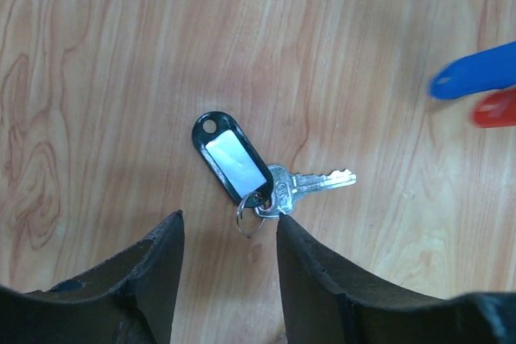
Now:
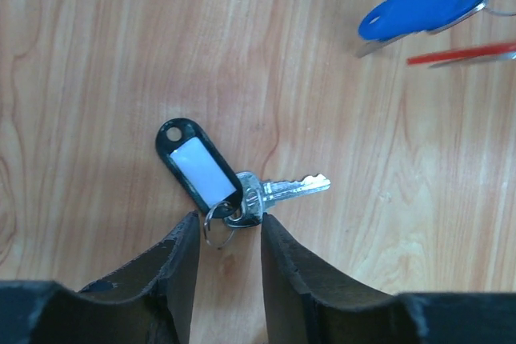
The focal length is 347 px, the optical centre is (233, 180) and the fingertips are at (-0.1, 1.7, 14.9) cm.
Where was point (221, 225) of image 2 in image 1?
[251, 214]
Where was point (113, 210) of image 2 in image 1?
[150, 196]
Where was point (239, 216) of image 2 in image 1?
[269, 207]
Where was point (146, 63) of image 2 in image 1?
[186, 59]
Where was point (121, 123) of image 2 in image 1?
[160, 115]
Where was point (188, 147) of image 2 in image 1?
[222, 139]
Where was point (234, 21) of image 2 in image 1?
[269, 21]
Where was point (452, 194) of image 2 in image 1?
[474, 193]
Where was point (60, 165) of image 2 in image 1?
[102, 152]
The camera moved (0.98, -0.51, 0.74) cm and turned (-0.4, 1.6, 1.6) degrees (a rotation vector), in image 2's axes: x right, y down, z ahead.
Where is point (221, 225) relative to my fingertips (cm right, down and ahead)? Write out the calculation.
In image 1: (251, 214)
Lens distortion: small
Without the rotation = (251, 214) rotated by (0.4, -1.6, -1.6) degrees = (242, 211)
Parallax in x = 242 - 221 = 21 px
Pixels from centre = 242 - 233 = 9 px
Depth = (focal length · move right - pixels from centre · move ahead) / parallax = (347 · 0.98 - 9 · 0.74) / 21 = (340.06 - 6.66) / 21 = 333.4 / 21 = 15.9 cm
Right of the camera = (x - centre x) · depth / focal length = (221 - 233) · 15.9 / 347 = -0.5 cm
Down from the camera = (y - centre y) · depth / focal length = (225 - 180) · 15.9 / 347 = 2.1 cm
Offset = (right, down, depth) - fingertips = (-0.5, 2.1, 15.9) - (-0.1, 1.7, 14.9) = (-0.4, 0.4, 1.0) cm
Would the fingertips close on that exact spot? yes
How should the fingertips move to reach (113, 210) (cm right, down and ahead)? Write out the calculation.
In image 1: (150, 196)
Lens distortion: small
Without the rotation = (150, 196) rotated by (0.4, -1.6, -1.6) degrees = (140, 196)
Parallax in x = 140 - 113 = 27 px
Pixels from centre = 140 - 233 = -93 px
Depth = (focal length · move right - pixels from centre · move ahead) / parallax = (347 · 0.98 - (-93) · 0.74) / 27 = (340.06 - (-68.82)) / 27 = 408.88 / 27 = 15.1 cm
Right of the camera = (x - centre x) · depth / focal length = (113 - 233) · 15.1 / 347 = -5.2 cm
Down from the camera = (y - centre y) · depth / focal length = (210 - 180) · 15.1 / 347 = 1.3 cm
Offset = (right, down, depth) - fingertips = (-5.2, 1.3, 15.1) - (-0.1, 1.7, 14.9) = (-5.1, -0.4, 0.2) cm
Would the fingertips close on that exact spot? no
